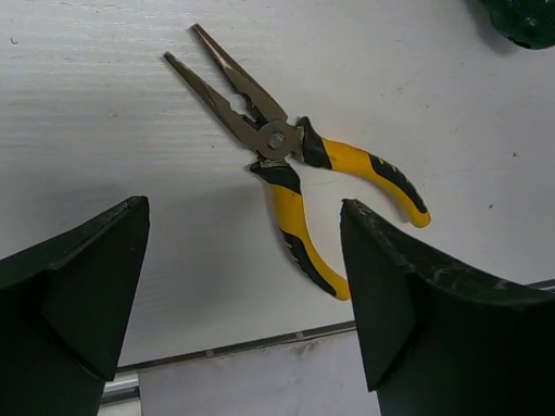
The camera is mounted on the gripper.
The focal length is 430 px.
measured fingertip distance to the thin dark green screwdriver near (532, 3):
0.16 meters
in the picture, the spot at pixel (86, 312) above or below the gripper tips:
below
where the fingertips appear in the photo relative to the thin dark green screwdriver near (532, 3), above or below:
below
